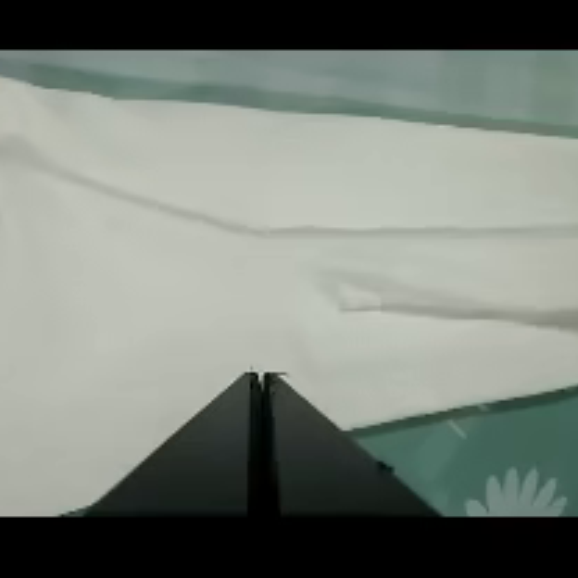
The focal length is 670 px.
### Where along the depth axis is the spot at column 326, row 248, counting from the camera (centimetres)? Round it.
From the lens, the spot at column 326, row 248 is about 37 centimeters away.

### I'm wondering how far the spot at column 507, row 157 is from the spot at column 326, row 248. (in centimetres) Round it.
The vector from the spot at column 326, row 248 to the spot at column 507, row 157 has a length of 15 centimeters.

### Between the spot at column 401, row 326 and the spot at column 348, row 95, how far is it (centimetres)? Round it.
The direct distance between the spot at column 348, row 95 and the spot at column 401, row 326 works out to 14 centimeters.

